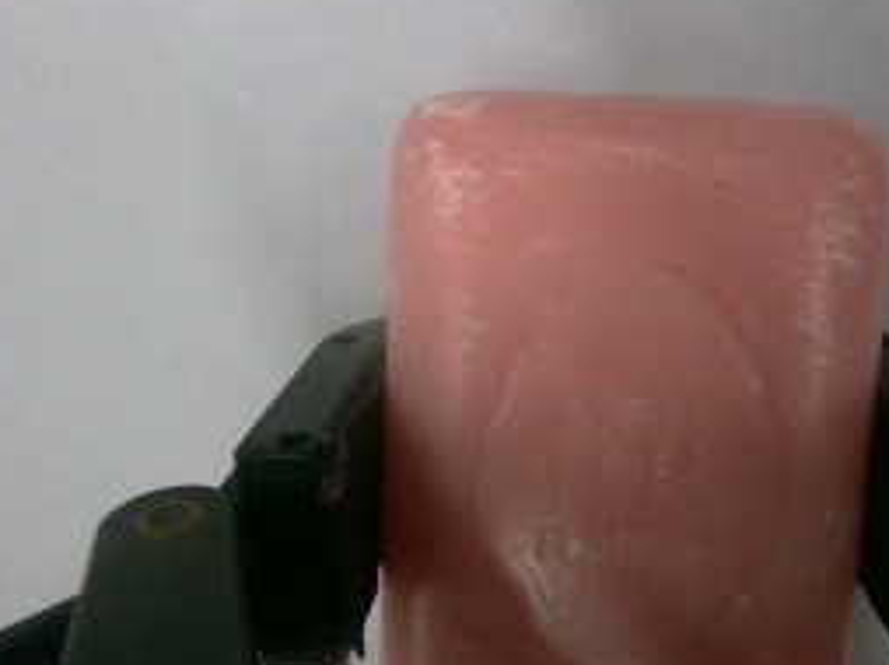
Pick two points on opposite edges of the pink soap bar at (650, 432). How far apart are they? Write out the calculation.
Real size ≈ 4.6 cm
Endpoints: (386, 425), (865, 439)
Apparent size = √((865 − 386)² + (439 − 425)²) = 479 px
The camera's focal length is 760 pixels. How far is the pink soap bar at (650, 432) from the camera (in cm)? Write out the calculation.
Depth = focal length × real size / apparent size = 760 × 4.6 / 479 = 7.3 cm
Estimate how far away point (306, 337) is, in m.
0.11
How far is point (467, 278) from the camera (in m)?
0.07
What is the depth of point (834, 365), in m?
0.07
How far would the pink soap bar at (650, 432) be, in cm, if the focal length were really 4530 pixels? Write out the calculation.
Depth = focal length × real size / apparent size = 4530 × 4.6 / 479 = 43.5 cm
